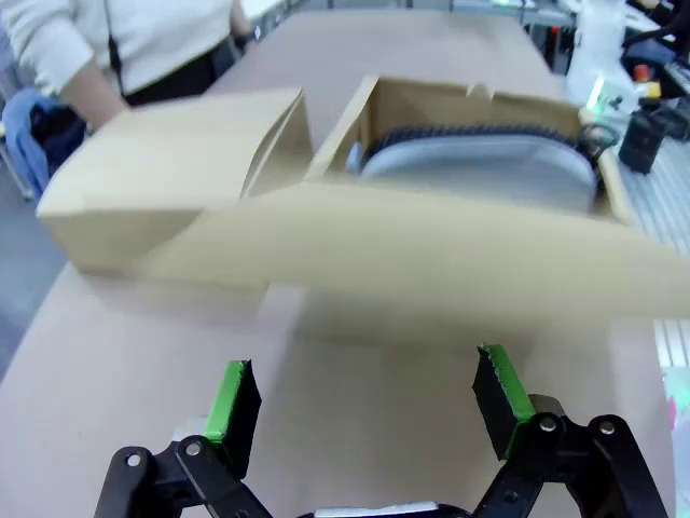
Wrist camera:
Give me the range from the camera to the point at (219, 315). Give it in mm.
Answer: About 317 mm from the camera.
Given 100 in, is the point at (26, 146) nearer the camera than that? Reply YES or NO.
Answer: YES
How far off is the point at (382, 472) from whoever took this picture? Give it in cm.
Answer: The depth is 22.5 cm.
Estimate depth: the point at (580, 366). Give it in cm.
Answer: Approximately 25.1 cm.
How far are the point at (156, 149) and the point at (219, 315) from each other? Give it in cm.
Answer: Approximately 17.2 cm.
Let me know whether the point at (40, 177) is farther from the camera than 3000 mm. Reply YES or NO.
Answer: NO
